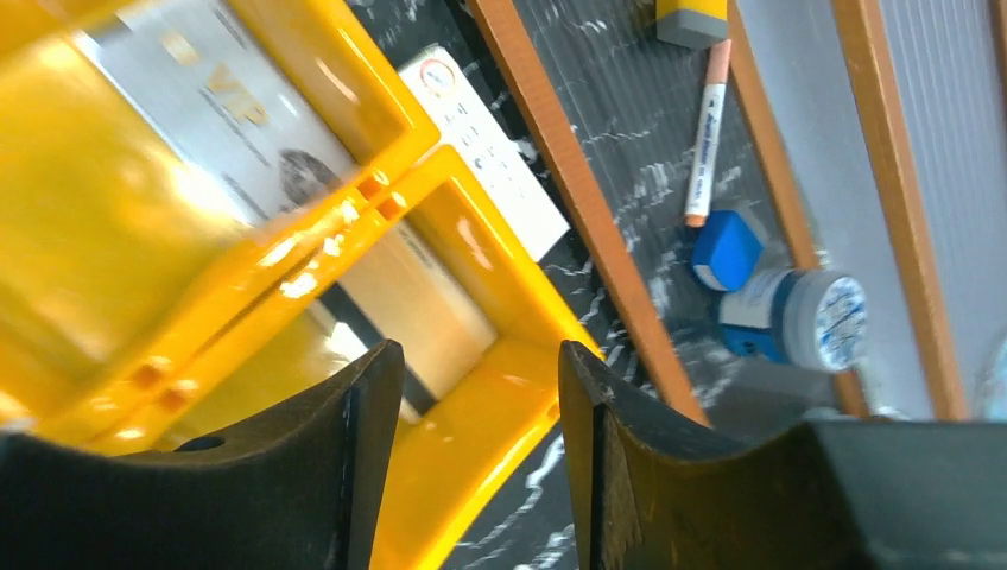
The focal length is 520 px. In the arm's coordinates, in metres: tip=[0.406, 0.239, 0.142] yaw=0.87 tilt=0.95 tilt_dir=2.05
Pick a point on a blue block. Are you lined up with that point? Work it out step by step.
Blue block: at (728, 249)
Going straight down, the gripper lands at: (375, 322)
Offset right in the image ≈ 0.221 m
Offset up in the image ≈ 0.037 m
Image right, in the arm's axes = (cos(yaw), sin(yaw)) = (cos(0.87), sin(0.87)) = (0.645, 0.764)
Image up, in the arm's axes = (-sin(yaw), cos(yaw)) = (-0.764, 0.645)
Move = offset right × image right + offset up × image up = 0.221 × (0.645, 0.764) + 0.037 × (-0.764, 0.645) = (0.114, 0.193) m
New position = tip + move = (0.406, 0.239) + (0.114, 0.193) = (0.520, 0.432) m
Distance to move = √(0.114² + 0.193²) = 0.224 m
Lined up (within 0.02 m)? 0.224 ≥ 0.02, so no
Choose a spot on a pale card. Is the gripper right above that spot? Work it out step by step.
Pale card: at (417, 298)
Going straight down, the gripper lands at: (375, 322)
Offset right in the image ≈ 0.021 m
Offset up in the image ≈ 0.011 m
Image right, in the arm's axes = (cos(yaw), sin(yaw)) = (cos(0.87), sin(0.87)) = (0.645, 0.764)
Image up, in the arm's axes = (-sin(yaw), cos(yaw)) = (-0.764, 0.645)
Move = offset right × image right + offset up × image up = 0.021 × (0.645, 0.764) + 0.011 × (-0.764, 0.645) = (0.005, 0.023) m
New position = tip + move = (0.406, 0.239) + (0.005, 0.023) = (0.411, 0.262) m
Distance to move = √(0.005² + 0.023²) = 0.024 m
Lined up (within 0.02 m)? 0.024 ≥ 0.02, so no
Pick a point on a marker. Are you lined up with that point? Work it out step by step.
Marker: at (705, 132)
Going straight down, the gripper lands at: (375, 322)
Offset right in the image ≈ 0.208 m
Offset up in the image ≈ 0.113 m
Image right, in the arm's axes = (cos(yaw), sin(yaw)) = (cos(0.87), sin(0.87)) = (0.645, 0.764)
Image up, in the arm's axes = (-sin(yaw), cos(yaw)) = (-0.764, 0.645)
Move = offset right × image right + offset up × image up = 0.208 × (0.645, 0.764) + 0.113 × (-0.764, 0.645) = (0.048, 0.232) m
New position = tip + move = (0.406, 0.239) + (0.048, 0.232) = (0.454, 0.471) m
Distance to move = √(0.048² + 0.232²) = 0.237 m
Lined up (within 0.02 m)? 0.237 ≥ 0.02, so no
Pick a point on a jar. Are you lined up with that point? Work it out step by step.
Jar: at (808, 322)
Going straight down, the gripper lands at: (375, 322)
Offset right in the image ≈ 0.239 m
Offset up in the image ≈ -0.007 m
Image right, in the arm's axes = (cos(yaw), sin(yaw)) = (cos(0.87), sin(0.87)) = (0.645, 0.764)
Image up, in the arm's axes = (-sin(yaw), cos(yaw)) = (-0.764, 0.645)
Move = offset right × image right + offset up × image up = 0.239 × (0.645, 0.764) + (-0.007) × (-0.764, 0.645) = (0.160, 0.178) m
New position = tip + move = (0.406, 0.239) + (0.160, 0.178) = (0.566, 0.417) m
Distance to move = √(0.160² + 0.178²) = 0.239 m
Lined up (within 0.02 m)? 0.239 ≥ 0.02, so no
